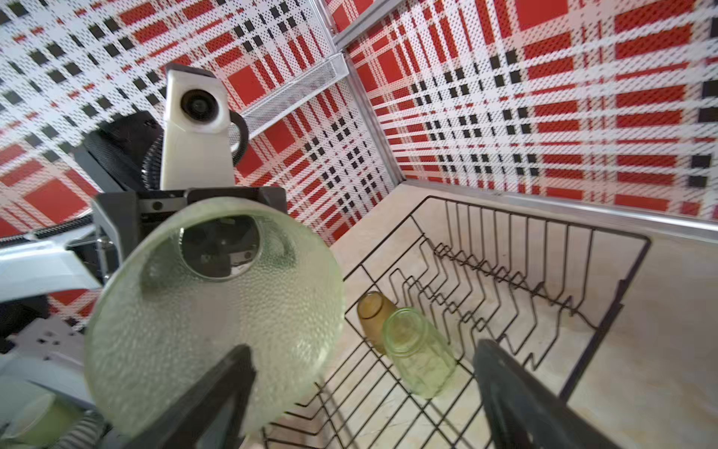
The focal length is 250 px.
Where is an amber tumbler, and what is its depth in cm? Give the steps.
Pixel: (375, 307)
Endpoints: (368, 339), (380, 293)
Size in pixels = √((380 − 368)² + (339 − 293)²) = 48 px
Actual size ≈ 7.2 cm
Depth = focal length × actual size ÷ size in pixels = 250 × 7.2 ÷ 48 = 37.5 cm
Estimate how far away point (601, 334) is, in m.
0.23
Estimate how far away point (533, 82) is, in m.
0.45
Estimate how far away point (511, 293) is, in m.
0.41
